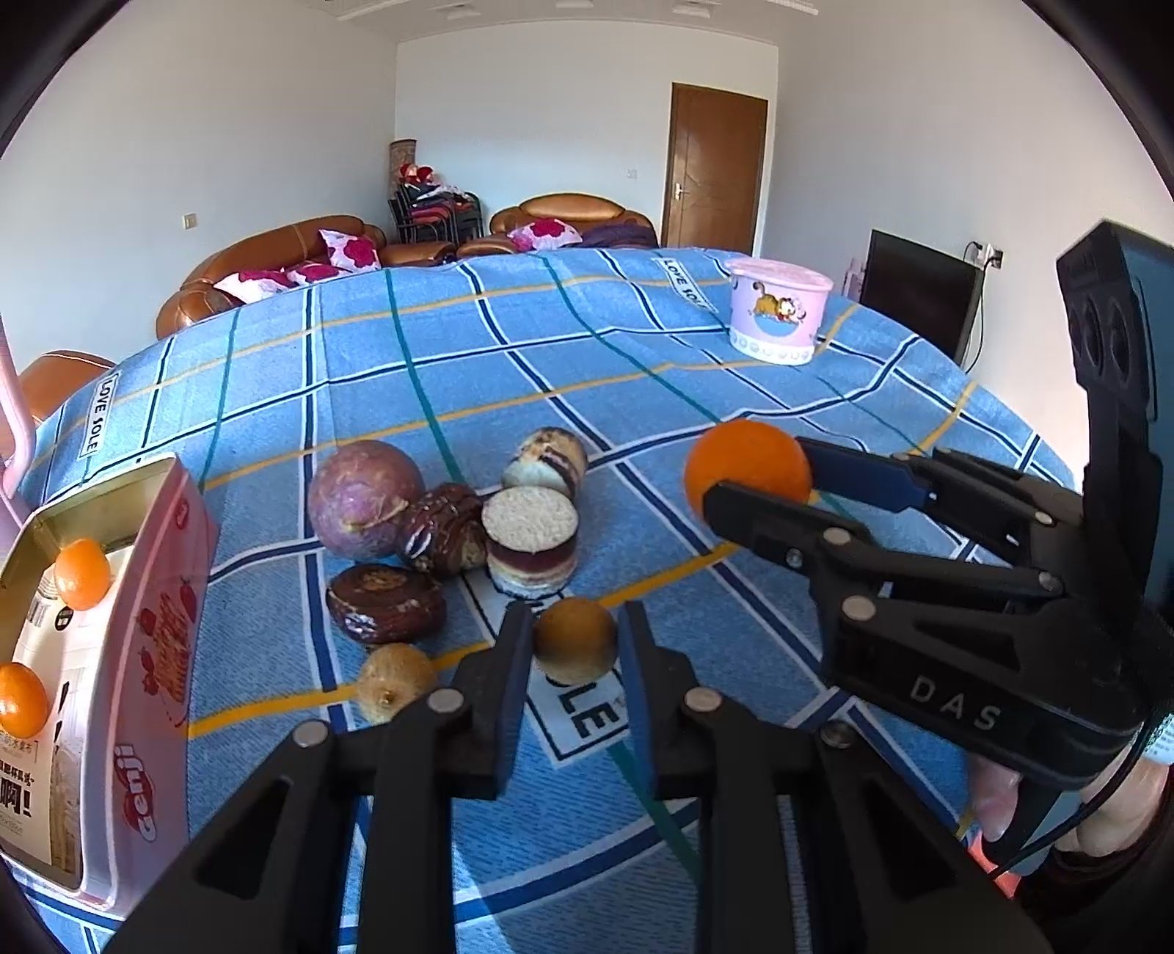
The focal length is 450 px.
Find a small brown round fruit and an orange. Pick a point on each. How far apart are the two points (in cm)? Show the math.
Small brown round fruit: at (577, 630), depth ~ 11.9 cm
Orange: at (756, 455), depth ~ 13.8 cm
Offset in the image plane ~ 7.7 cm
Depth offset = 13.8 - 11.9 = 1.9 cm
Distance = sqrt(offset in the image plane**2 + depth offset**2) = sqrt(7.7**2 + 1.9**2) = 7.9 cm
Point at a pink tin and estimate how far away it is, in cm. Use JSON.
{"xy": [776, 299], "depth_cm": 32.7}
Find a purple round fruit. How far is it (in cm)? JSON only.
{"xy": [368, 481], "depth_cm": 14.9}
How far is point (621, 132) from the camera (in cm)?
293.1
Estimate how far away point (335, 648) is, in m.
0.138
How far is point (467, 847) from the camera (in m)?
0.090
